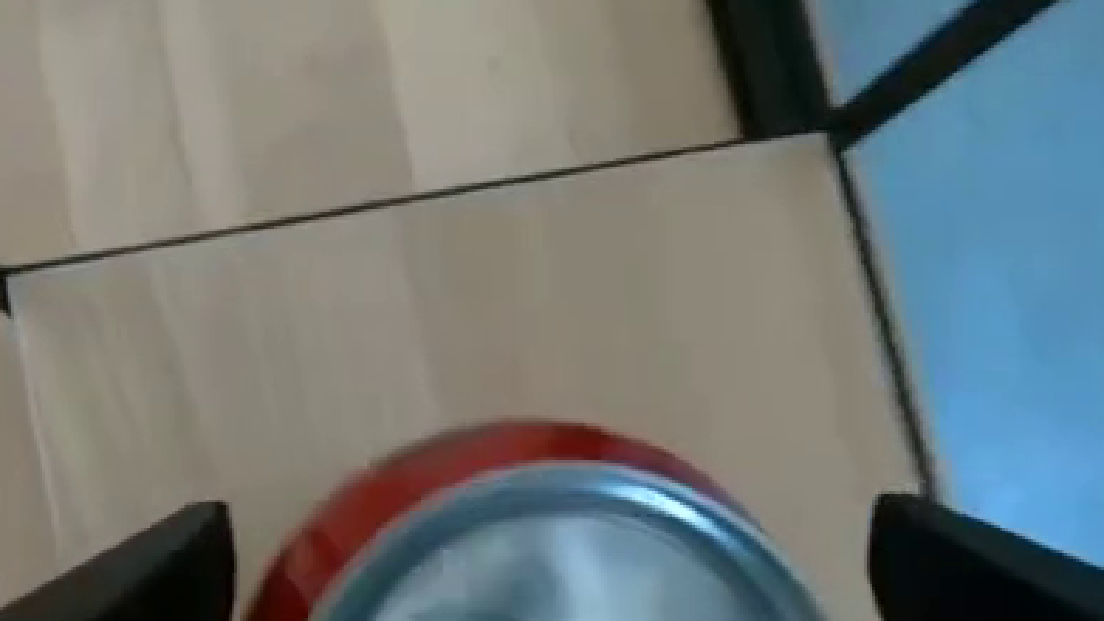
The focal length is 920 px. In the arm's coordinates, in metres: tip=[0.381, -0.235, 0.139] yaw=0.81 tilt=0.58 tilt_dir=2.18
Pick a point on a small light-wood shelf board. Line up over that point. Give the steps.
Small light-wood shelf board: at (631, 300)
Spot straight below the gripper: (435, 580)
Gap right in the picture ≈ 0.040 m
Gap up in the picture ≈ 0.063 m
Picture right, in the arm's axes = (cos(yaw), sin(yaw)) = (cos(0.81), sin(0.81)) = (0.689, 0.724)
Picture up, in the arm's axes = (-sin(yaw), cos(yaw)) = (-0.724, 0.689)
Move = gap right · picture right + gap up · picture up = 0.040 · (0.689, 0.724) + 0.063 · (-0.724, 0.689) = (-0.018, 0.072) m
Target = tip + move = (0.381, -0.235) + (-0.018, 0.072) = (0.363, -0.163) m
Distance to move = √((-0.018)² + 0.072²) = 0.074 m
Lined up to begin with (within 0.02 m)? 0.074 ≥ 0.02, so no
